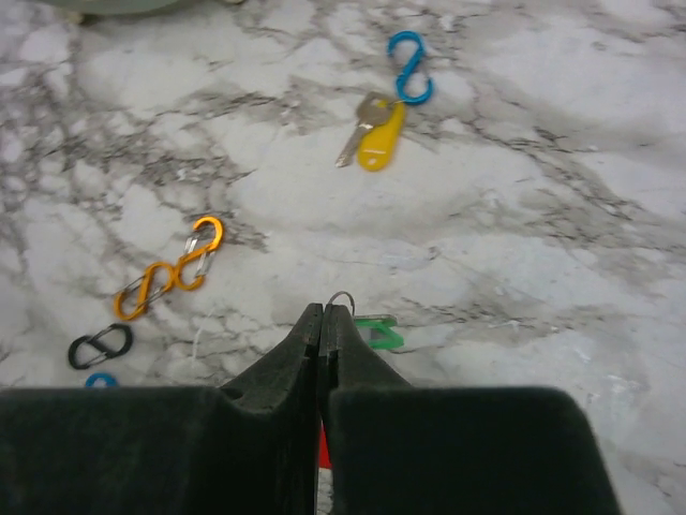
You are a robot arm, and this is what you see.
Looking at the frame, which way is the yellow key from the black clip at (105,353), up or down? up
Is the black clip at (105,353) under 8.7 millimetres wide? No.
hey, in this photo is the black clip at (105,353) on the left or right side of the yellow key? left
